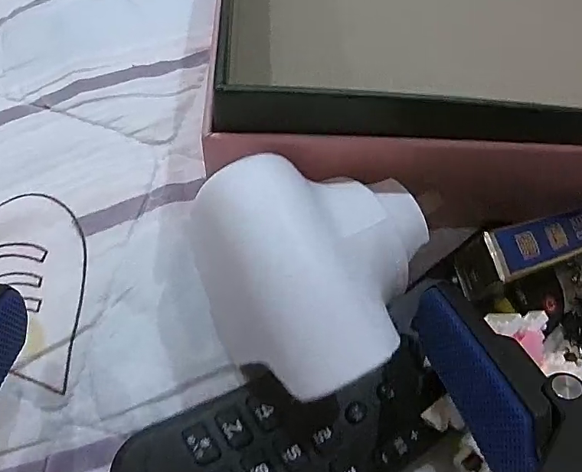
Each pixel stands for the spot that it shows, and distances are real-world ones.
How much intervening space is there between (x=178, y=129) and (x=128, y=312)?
0.228 ft

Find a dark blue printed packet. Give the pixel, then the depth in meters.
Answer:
[551, 245], 0.125 meters

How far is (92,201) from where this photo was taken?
0.14 meters

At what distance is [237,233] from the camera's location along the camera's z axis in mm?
99

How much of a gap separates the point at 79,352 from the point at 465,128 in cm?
12.2

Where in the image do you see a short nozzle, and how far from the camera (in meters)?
(299, 276), 0.095 meters

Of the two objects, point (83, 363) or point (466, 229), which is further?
point (466, 229)

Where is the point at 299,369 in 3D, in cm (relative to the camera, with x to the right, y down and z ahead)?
(0.2, 2.6, 9.1)

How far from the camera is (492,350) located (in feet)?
0.29

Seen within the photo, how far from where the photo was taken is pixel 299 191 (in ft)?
0.34

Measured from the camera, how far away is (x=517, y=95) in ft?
0.61

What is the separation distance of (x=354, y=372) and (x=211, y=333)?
0.184 feet

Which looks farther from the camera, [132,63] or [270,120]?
[132,63]

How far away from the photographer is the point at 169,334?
13.1cm

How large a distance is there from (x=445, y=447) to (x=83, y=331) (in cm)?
11.0

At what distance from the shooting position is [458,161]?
125mm

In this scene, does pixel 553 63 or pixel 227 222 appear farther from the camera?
pixel 553 63

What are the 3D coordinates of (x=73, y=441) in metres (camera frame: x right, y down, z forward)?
(-0.057, 0.060, 0.113)

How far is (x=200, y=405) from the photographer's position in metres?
0.11
